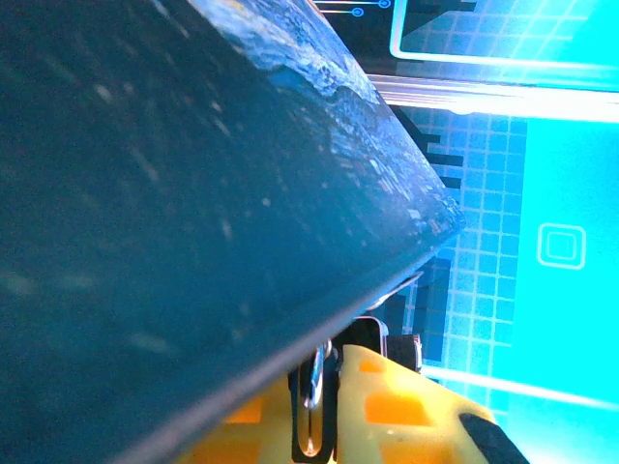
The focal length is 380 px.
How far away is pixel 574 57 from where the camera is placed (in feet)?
1.925

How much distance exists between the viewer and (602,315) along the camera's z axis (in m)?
0.611

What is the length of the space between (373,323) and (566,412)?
57.8cm

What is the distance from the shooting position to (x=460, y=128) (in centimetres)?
70.5

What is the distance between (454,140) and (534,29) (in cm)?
20.9

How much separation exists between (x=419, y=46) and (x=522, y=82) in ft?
0.673

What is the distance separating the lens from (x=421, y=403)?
0.065m

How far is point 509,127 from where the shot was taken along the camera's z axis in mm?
692

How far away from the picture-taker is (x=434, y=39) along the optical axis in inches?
23.66

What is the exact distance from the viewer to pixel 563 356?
60.8 centimetres

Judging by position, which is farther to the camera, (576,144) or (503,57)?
(576,144)

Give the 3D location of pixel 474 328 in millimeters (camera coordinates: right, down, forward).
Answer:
(280, 164, 636)

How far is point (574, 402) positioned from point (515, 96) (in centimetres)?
52.8

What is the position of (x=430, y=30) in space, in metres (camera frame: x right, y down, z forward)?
(0.190, -0.315, 0.585)

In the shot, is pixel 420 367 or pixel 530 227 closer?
pixel 420 367

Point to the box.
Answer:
[145,193]

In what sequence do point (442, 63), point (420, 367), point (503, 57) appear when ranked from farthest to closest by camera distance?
1. point (442, 63)
2. point (503, 57)
3. point (420, 367)

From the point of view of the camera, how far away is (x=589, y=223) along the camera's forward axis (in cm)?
64.1

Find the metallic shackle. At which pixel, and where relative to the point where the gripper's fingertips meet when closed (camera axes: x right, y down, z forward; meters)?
(315, 385), offset (0.000, -0.004, -0.020)
